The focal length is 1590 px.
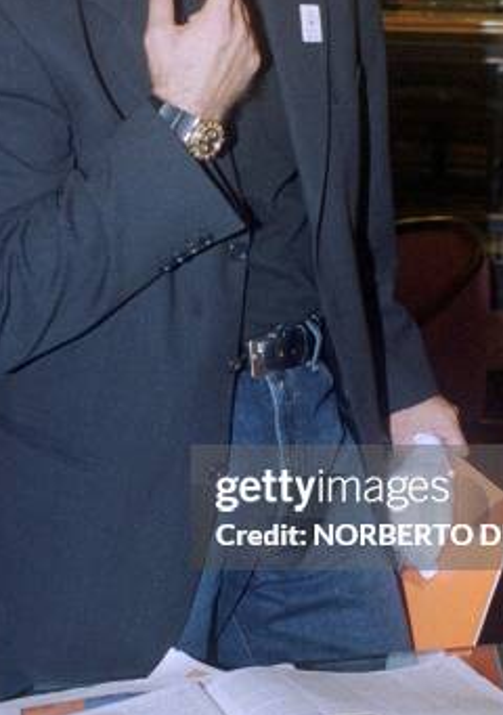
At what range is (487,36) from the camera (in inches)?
200

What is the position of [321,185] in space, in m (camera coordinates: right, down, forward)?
(0.07, -0.17, 1.60)

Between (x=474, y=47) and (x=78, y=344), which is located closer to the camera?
(x=78, y=344)

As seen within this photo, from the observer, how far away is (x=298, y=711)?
4.21 ft

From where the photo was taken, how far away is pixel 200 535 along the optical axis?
1.63 metres

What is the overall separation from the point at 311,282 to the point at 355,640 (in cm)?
39

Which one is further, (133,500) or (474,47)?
(474,47)

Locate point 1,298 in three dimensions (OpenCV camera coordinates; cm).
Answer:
(-22, -5, 140)

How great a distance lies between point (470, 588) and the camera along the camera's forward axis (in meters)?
1.75

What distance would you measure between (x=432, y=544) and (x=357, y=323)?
0.92 feet

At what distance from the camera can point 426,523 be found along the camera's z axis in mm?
1787

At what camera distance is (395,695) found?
1368 mm

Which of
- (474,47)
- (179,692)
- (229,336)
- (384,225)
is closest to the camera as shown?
(179,692)

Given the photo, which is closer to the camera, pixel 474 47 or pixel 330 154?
pixel 330 154

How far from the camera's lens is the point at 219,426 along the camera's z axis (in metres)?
1.59

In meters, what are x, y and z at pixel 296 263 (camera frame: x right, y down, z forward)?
(0.05, -0.10, 1.66)

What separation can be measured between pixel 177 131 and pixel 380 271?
1.70 feet

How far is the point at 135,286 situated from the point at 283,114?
0.29 m

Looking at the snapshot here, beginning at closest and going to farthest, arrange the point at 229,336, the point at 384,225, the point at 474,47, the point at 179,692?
1. the point at 179,692
2. the point at 229,336
3. the point at 384,225
4. the point at 474,47

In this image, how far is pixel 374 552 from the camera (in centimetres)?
177

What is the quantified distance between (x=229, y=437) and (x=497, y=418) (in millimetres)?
3321

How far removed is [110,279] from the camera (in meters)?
1.40

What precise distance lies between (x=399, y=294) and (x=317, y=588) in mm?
2065
